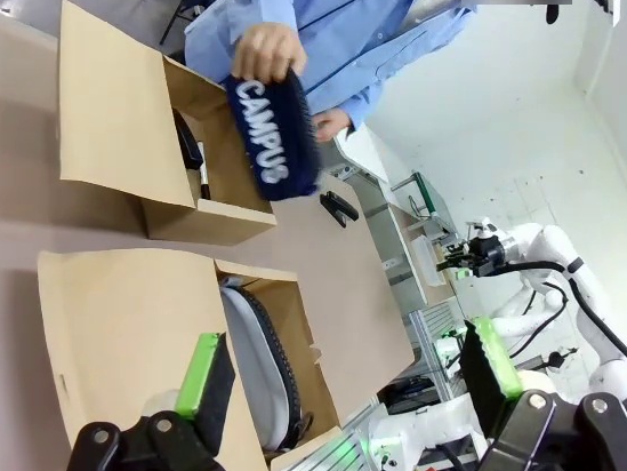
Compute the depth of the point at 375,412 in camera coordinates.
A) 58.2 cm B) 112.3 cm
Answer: B
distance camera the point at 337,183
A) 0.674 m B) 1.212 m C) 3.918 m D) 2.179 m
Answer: B
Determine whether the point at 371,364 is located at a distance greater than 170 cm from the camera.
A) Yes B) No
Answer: B
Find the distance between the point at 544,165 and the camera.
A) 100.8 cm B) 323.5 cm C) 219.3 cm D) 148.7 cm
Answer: B
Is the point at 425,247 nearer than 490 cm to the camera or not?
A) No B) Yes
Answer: B
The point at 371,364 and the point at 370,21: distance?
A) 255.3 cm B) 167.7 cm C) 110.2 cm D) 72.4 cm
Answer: D
